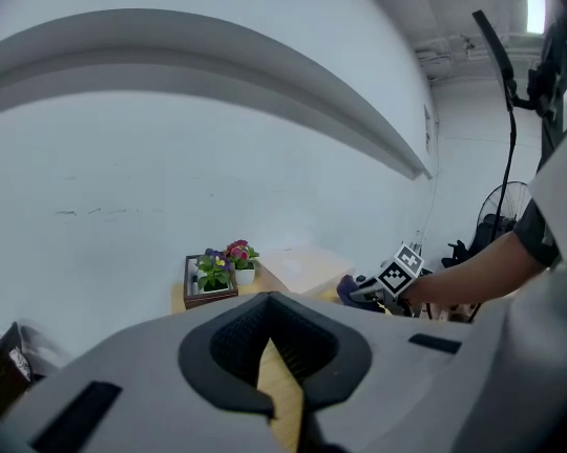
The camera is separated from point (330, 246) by 34.7 inches.
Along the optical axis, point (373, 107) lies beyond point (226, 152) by 5.0 inches.
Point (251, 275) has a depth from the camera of 19.8 inches.
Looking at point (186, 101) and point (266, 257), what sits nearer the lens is point (186, 101).
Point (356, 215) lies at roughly 37.9 inches from the camera.
